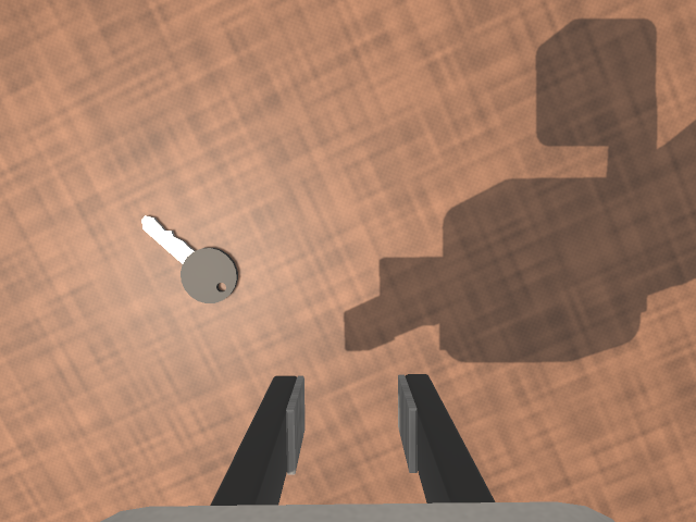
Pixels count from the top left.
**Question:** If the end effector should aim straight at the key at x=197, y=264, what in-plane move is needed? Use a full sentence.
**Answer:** To center the key at x=197, y=264 on the tool axis, the gripper moves 0.063 m left and 0.038 m up.

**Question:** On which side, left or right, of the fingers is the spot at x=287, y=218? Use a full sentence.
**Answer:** With the gripper as reference, the spot at x=287, y=218 sits to the left.

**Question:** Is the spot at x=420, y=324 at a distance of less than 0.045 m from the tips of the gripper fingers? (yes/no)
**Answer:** No

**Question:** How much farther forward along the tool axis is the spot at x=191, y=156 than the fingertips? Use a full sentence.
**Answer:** Projected onto the approach axis, the distance from the fingertips to the spot at x=191, y=156 comes to 0.052 m.

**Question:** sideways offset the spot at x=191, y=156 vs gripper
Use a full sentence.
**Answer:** For the fingers to line up with the spot at x=191, y=156, the hand should shift 0.064 m left.

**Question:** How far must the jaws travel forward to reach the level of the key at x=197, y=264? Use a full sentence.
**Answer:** Counting only the direction the gripper points, the key at x=197, y=264 is ahead of the jaw tips by 0.051 m.

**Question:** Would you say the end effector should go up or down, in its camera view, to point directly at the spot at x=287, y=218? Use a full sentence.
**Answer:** To point right at the spot at x=287, y=218, the image-frame shift for the gripper is up.

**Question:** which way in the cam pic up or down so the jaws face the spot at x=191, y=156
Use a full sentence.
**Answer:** For pointing at the spot at x=191, y=156, the required shift in the wrist image is up.

